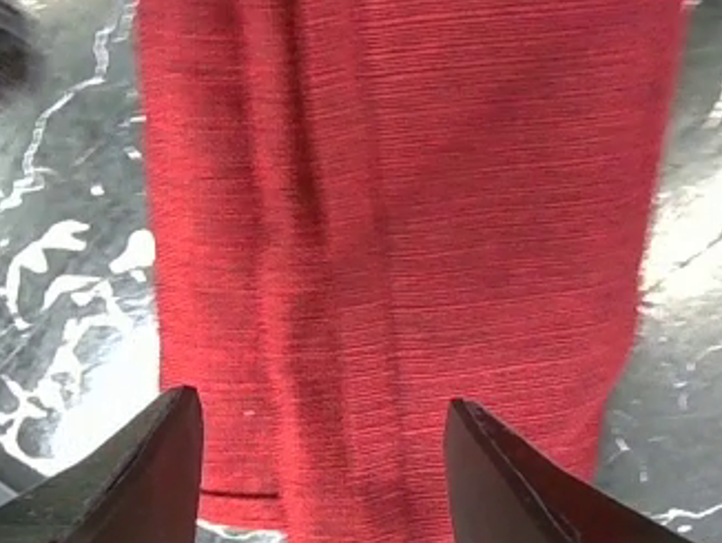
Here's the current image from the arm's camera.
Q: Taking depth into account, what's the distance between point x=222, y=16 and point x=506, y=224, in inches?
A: About 2.6 inches
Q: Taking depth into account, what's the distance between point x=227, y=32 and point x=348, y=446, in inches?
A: About 3.5 inches
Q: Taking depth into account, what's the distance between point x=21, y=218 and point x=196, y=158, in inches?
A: About 2.3 inches
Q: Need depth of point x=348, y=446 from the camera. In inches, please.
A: About 7.4 inches
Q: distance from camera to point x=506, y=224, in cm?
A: About 16.7 centimetres
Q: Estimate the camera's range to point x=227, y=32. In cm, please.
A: About 15.9 centimetres
